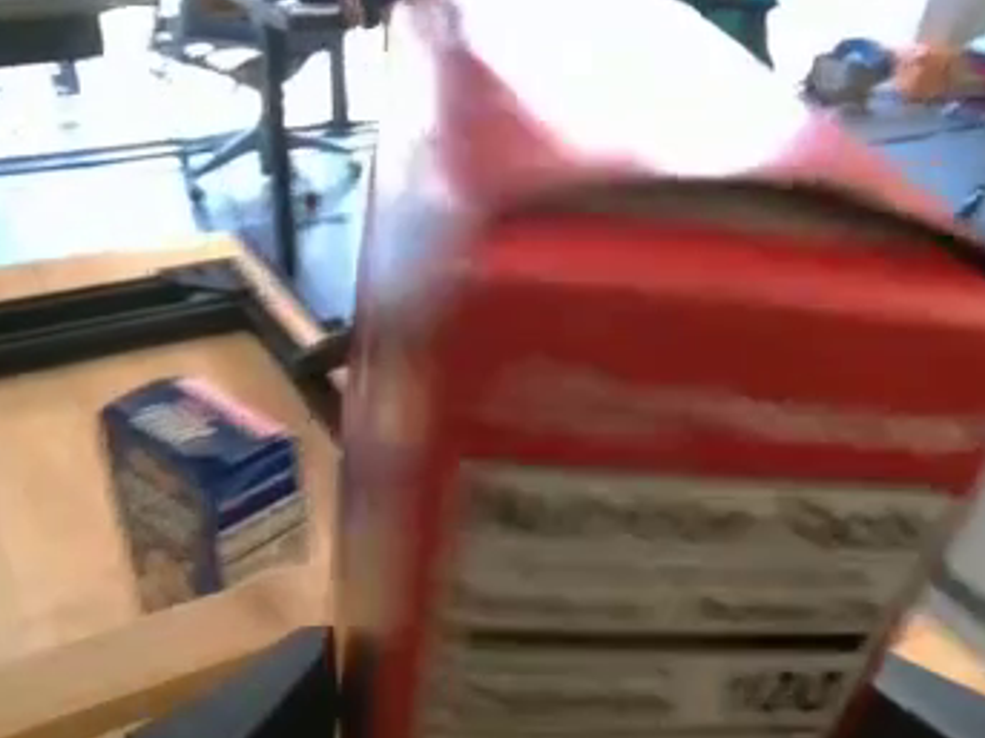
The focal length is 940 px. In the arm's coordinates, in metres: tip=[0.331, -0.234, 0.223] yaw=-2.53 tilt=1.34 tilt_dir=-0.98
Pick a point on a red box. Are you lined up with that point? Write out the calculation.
Red box: pixel (670, 529)
Where the gripper would land if lowered vertically: below the picture
Offset right in the picture ≈ 0.000 m
Offset up in the picture ≈ -0.028 m, after correcting for the viewing angle (in raw pixels, the point is above the landing spot)
Picture right, in the arm's axes = (cos(yaw), sin(yaw)) = (cos(-2.53), sin(-2.53)) = (-0.819, -0.574)
Picture up, in the arm's axes = (-sin(yaw), cos(yaw)) = (0.574, -0.819)
Move = offset right * picture right + offset up * picture up = 0.000 * (-0.819, -0.574) + (-0.028) * (0.574, -0.819) = (-0.016, 0.023) m
Target = tip + move = (0.331, -0.234) + (-0.016, 0.023) = (0.315, -0.211) m
Length of the move = sqrt((-0.016)^2 + 0.023^2) = 0.028 m
Lined up (within 0.02 m)? 0.028 >= 0.02, so no
